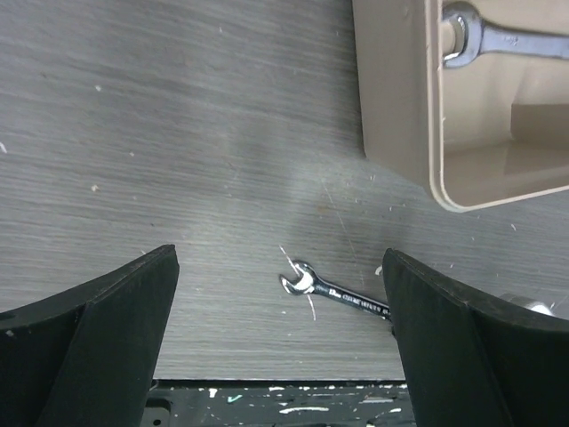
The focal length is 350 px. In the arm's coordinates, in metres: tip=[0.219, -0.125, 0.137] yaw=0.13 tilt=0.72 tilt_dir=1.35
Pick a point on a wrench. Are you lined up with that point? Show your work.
Wrench: pixel (478, 36)
Where the gripper would land, going straight down: (234, 203)
Offset right in the image ≈ 0.189 m
Offset up in the image ≈ 0.130 m
Image right, in the arm's axes = (cos(yaw), sin(yaw)) = (cos(0.13), sin(0.13)) = (0.992, 0.130)
Image up, in the arm's axes = (-sin(yaw), cos(yaw)) = (-0.130, 0.992)
Move = offset right × image right + offset up × image up = 0.189 × (0.992, 0.130) + 0.130 × (-0.130, 0.992) = (0.171, 0.154) m
New position = tip + move = (0.219, -0.125) + (0.171, 0.154) = (0.390, 0.029) m
Distance to move = √(0.171² + 0.154²) = 0.230 m
Lined up (within 0.02 m)? 0.230 ≥ 0.02, so no
